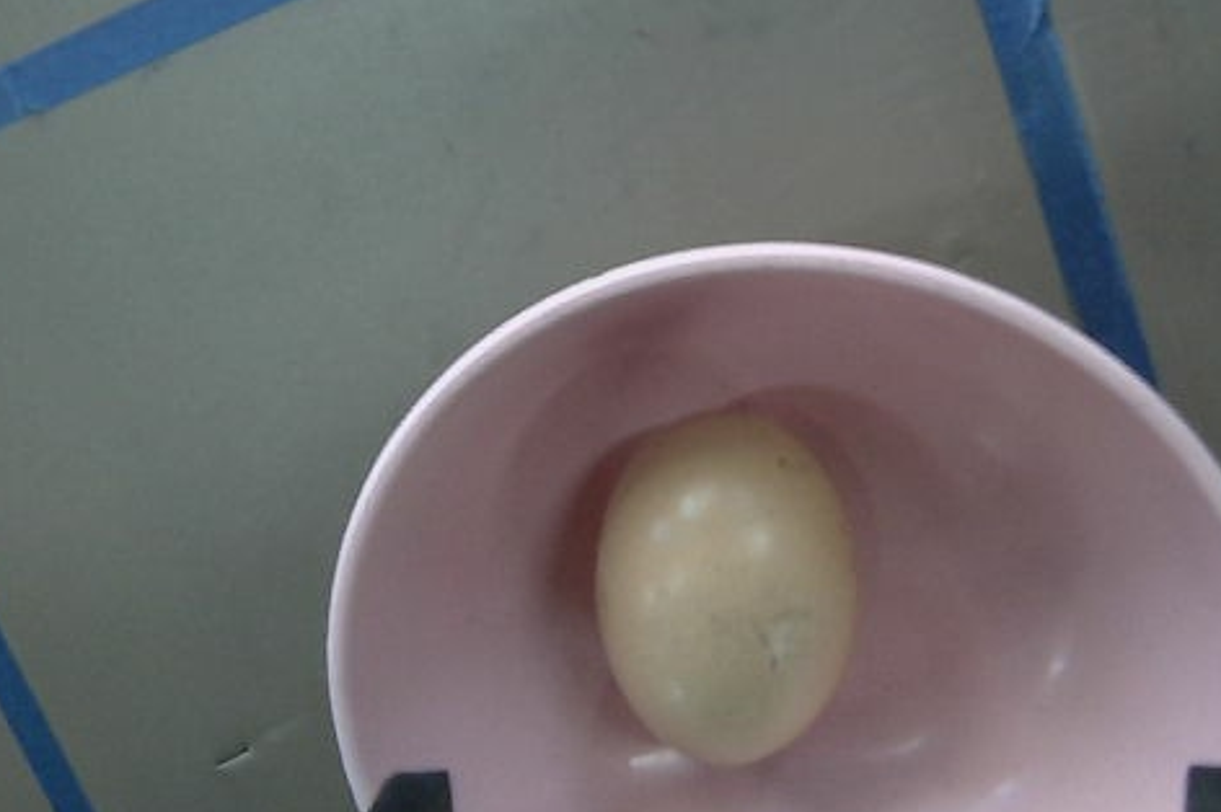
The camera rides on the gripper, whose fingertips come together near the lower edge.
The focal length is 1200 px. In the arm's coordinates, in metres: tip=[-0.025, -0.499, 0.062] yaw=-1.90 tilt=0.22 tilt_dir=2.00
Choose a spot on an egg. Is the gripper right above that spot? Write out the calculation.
Egg: pixel (725, 559)
Spot straight below the gripper: (826, 683)
Offset right in the image ≈ -0.016 m
Offset up in the image ≈ 0.020 m
Image right, in the arm's axes = (cos(yaw), sin(yaw)) = (cos(-1.90), sin(-1.90)) = (-0.323, -0.946)
Image up, in the arm's axes = (-sin(yaw), cos(yaw)) = (0.946, -0.323)
Move = offset right × image right + offset up × image up = -0.016 × (-0.323, -0.946) + 0.020 × (0.946, -0.323) = (0.024, 0.009) m
New position = tip + move = (-0.025, -0.499) + (0.024, 0.009) = (-0.001, -0.490) m
Length of the move = √(0.024² + 0.009²) = 0.026 m
Lined up (within 0.02 m)? 0.026 ≥ 0.02, so no
